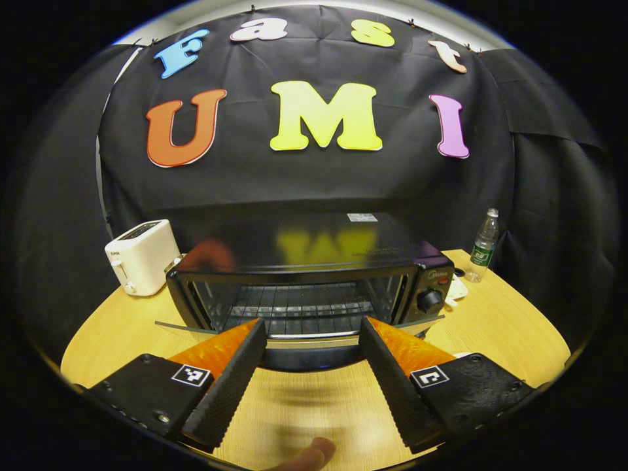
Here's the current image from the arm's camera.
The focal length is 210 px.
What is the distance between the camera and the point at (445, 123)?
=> 0.498 m.
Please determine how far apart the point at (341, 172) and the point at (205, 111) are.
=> 0.472 m.
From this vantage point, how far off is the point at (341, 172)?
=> 0.552 m.
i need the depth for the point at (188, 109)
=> 0.449 m.
